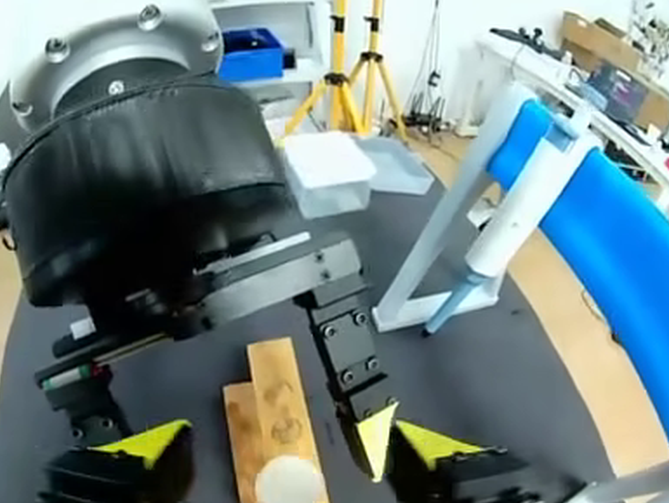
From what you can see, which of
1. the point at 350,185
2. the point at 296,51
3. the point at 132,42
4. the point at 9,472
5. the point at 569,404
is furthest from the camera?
the point at 296,51

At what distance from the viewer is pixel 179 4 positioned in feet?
0.34

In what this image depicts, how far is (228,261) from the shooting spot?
0.12 meters

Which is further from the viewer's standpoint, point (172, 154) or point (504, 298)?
point (504, 298)

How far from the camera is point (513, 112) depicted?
0.760 ft

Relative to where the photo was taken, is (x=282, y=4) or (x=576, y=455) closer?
(x=576, y=455)

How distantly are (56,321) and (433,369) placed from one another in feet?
1.51

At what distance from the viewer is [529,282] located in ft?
5.06

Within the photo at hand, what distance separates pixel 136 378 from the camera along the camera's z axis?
0.33m

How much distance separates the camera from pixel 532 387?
1.152 feet

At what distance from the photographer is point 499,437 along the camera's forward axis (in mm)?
309

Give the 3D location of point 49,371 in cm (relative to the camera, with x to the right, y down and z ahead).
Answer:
(-10.3, 4.1, 9.8)

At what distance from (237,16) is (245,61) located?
2.082 feet

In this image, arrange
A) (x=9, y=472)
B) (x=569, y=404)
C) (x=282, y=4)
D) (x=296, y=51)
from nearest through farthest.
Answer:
1. (x=9, y=472)
2. (x=569, y=404)
3. (x=282, y=4)
4. (x=296, y=51)

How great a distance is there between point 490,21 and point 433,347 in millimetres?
2727

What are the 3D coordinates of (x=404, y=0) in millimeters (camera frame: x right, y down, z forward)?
(486, -1607, 1922)

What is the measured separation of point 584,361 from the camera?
125.2 centimetres

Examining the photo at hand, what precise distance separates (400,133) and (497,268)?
7.010 feet

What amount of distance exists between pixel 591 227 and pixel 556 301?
1.58m

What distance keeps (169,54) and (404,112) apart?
8.651 ft

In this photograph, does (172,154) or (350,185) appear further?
(350,185)

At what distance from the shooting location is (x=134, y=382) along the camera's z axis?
324 millimetres

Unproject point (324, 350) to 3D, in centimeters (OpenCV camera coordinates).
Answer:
(-0.4, 3.9, 14.2)
